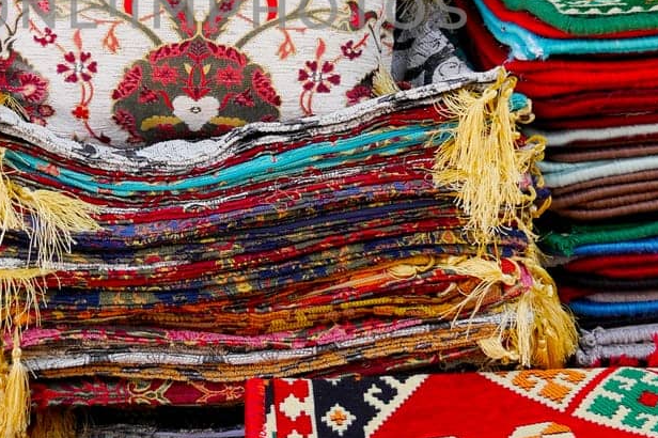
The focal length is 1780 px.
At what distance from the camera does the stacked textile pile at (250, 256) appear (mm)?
1476
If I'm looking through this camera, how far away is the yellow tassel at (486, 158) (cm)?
146.2
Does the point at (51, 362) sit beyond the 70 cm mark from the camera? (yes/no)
Yes
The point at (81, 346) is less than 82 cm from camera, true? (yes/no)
No
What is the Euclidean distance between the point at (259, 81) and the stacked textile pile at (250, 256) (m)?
0.161
